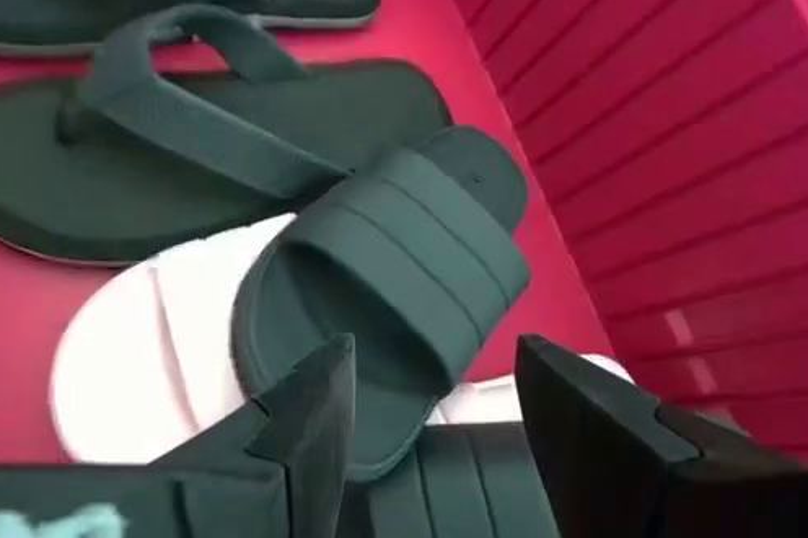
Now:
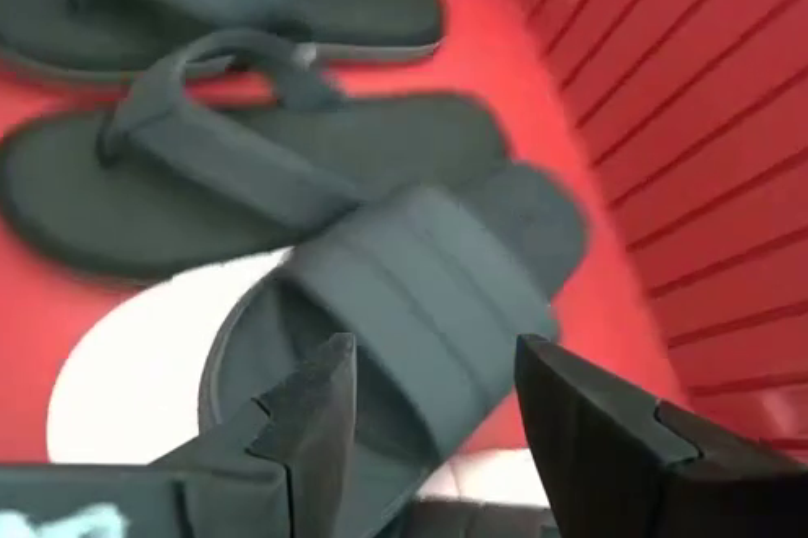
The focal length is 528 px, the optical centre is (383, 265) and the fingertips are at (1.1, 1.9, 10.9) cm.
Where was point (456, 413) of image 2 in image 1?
[460, 347]
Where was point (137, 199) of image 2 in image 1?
[107, 177]
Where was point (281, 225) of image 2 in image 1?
[260, 196]
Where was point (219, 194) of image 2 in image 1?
[194, 168]
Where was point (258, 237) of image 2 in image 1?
[239, 208]
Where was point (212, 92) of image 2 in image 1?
[164, 66]
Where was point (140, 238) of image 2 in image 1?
[115, 217]
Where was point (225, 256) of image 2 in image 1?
[207, 231]
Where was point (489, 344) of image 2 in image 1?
[477, 288]
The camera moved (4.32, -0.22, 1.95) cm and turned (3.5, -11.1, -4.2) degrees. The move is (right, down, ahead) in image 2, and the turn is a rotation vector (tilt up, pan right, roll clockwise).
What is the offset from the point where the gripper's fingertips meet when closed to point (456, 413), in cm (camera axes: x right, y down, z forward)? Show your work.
Match in image 1: (460, 347)
Lens distortion: small
Without the rotation = (460, 347) rotated by (-3.5, 11.1, 4.2) degrees = (562, 395)
Shift in x = 562 - 456 = 106 px
Pixels from centre = 562 - 383 = 179 px
Depth = (focal length · move right - pixels from centre · move ahead) / shift = (528 · 4.32 - 179 · 1.95) / 106 = (2280.96 - 349.05) / 106 = 1931.91 / 106 = 18.2 cm
Right of the camera = (x - centre x) · depth / focal length = (456 - 383) · 18.2 / 528 = 2.5 cm
Down from the camera = (y - centre y) · depth / focal length = (413 - 265) · 18.2 / 528 = 5.1 cm
From the fingertips = (right, down, depth) - fingertips = (2.5, 5.1, 18.2) - (1.1, 1.9, 10.9) = (1.4, 3.2, 7.3) cm
Would the fingertips close on that exact spot? no
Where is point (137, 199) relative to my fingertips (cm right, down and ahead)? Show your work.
Match in image 1: (107, 177)
Lens distortion: small
Without the rotation = (107, 177) rotated by (-3.5, 11.1, 4.2) degrees = (234, 200)
Shift in x = 234 - 137 = 97 px
Pixels from centre = 234 - 383 = -149 px
Depth = (focal length · move right - pixels from centre · move ahead) / shift = (528 · 4.32 - (-149) · 1.95) / 97 = (2280.96 - (-290.55)) / 97 = 2571.51 / 97 = 26.5 cm
Right of the camera = (x - centre x) · depth / focal length = (137 - 383) · 26.5 / 528 = -12.3 cm
Down from the camera = (y - centre y) · depth / focal length = (199 - 265) · 26.5 / 528 = -3.3 cm
From the fingertips = (right, down, depth) - fingertips = (-12.3, -3.3, 26.5) - (1.1, 1.9, 10.9) = (-13.4, -5.2, 15.6) cm
Would the fingertips close on that exact spot? no
